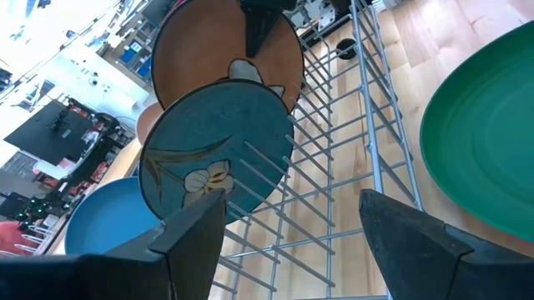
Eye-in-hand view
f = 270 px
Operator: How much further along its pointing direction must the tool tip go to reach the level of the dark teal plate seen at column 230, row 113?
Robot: approx. 21.8 centimeters
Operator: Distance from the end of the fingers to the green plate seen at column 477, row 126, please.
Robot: approx. 28.5 centimeters
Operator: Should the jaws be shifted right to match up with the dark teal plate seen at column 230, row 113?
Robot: no
